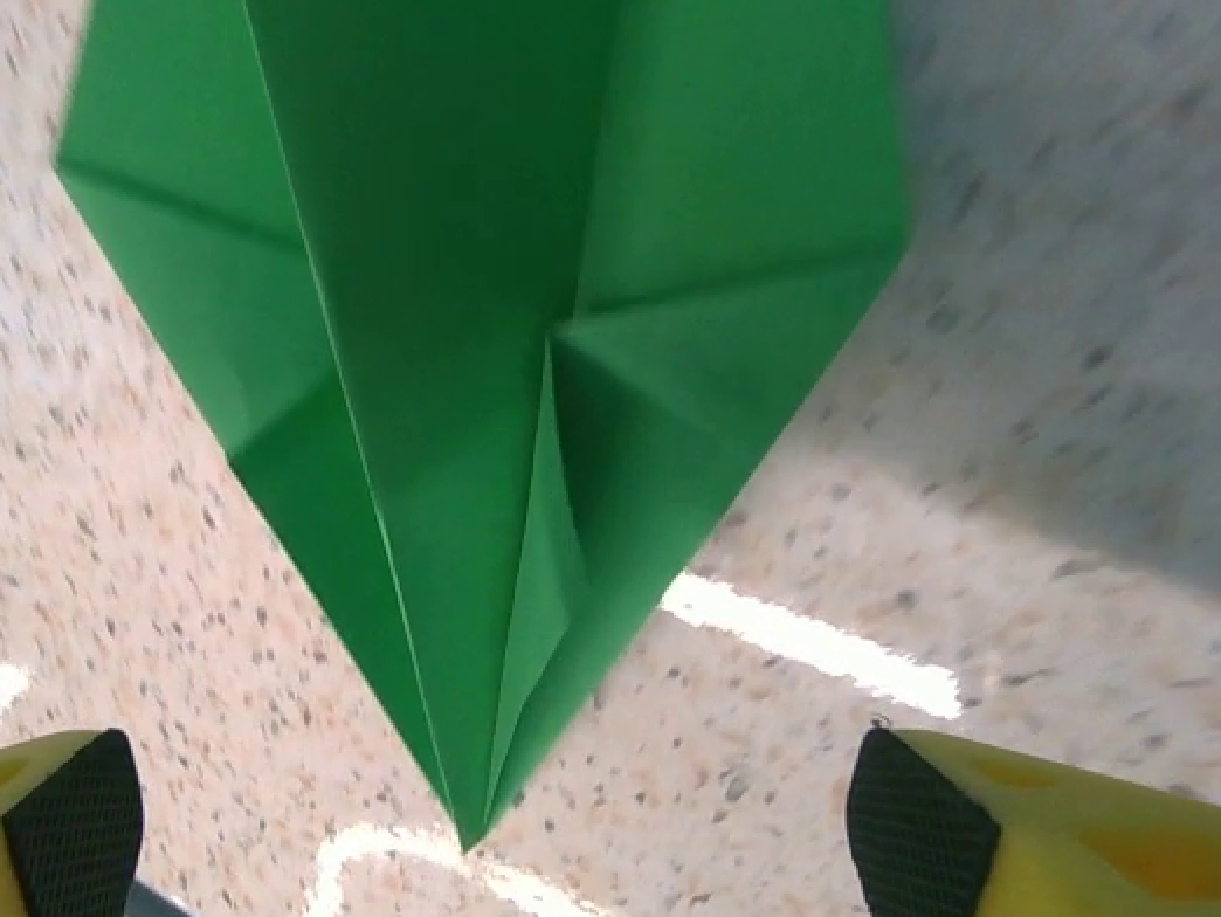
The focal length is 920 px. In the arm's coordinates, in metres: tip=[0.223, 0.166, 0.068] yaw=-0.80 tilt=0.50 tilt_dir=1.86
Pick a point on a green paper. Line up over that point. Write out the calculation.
Green paper: pixel (485, 178)
Going straight down, the gripper lands at: (632, 603)
Error right in the picture ≈ -0.017 m
Error up in the picture ≈ 0.060 m
Picture right, in the arm's axes = (cos(yaw), sin(yaw)) = (cos(-0.80), sin(-0.80)) = (0.697, -0.717)
Picture up, in the arm's axes = (-sin(yaw), cos(yaw)) = (0.717, 0.697)
Move = error right × picture right + error up × picture up = -0.017 × (0.697, -0.717) + 0.060 × (0.717, 0.697) = (0.031, 0.054) m
New position = tip + move = (0.223, 0.166) + (0.031, 0.054) = (0.254, 0.220) m
Length of the move = √(0.031² + 0.054²) = 0.062 m
Lined up to begin with (within 0.02 m)? 0.062 ≥ 0.02, so no
